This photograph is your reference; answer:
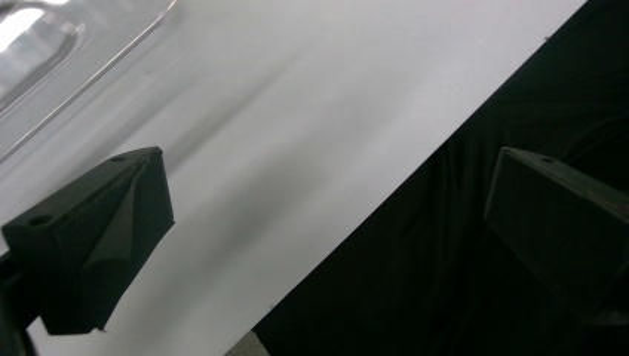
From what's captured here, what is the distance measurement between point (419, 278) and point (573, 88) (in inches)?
7.75

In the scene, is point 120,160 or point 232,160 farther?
point 232,160

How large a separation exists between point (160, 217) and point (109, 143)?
2.46 inches

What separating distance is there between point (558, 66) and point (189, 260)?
30.2 cm

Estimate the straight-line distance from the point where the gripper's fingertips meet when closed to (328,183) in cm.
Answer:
4.7

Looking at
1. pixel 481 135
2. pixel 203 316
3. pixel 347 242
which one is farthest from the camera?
pixel 481 135

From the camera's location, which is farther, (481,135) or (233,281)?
(481,135)

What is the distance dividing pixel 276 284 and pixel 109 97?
0.108m

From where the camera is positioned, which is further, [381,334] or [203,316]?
[381,334]

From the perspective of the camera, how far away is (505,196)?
8.4 cm

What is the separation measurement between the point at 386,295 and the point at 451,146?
12.1cm

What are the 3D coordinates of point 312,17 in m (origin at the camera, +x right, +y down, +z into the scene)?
(-0.001, -0.069, 0.138)

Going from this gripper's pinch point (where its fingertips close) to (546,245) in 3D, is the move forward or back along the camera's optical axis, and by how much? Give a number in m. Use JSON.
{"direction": "back", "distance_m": 0.035}

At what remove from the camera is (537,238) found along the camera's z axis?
7.5cm

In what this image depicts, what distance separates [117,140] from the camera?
126 millimetres

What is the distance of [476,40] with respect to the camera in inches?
6.34

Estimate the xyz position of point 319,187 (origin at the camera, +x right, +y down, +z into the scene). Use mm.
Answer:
(2, 4, 153)

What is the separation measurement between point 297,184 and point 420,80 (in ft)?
0.258

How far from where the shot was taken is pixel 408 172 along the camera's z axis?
0.540ft

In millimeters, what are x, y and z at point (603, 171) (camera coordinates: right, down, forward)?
(209, -5, 231)

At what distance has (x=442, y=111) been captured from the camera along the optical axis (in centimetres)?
16.3

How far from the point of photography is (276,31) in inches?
5.33

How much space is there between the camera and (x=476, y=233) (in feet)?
0.800

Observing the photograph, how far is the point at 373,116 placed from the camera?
0.154 metres

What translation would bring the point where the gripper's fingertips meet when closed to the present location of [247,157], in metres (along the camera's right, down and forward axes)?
(-0.034, -0.004, 0.034)

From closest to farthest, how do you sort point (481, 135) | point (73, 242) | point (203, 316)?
1. point (73, 242)
2. point (203, 316)
3. point (481, 135)

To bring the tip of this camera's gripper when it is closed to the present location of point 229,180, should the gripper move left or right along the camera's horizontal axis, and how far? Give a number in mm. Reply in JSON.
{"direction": "left", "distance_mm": 42}
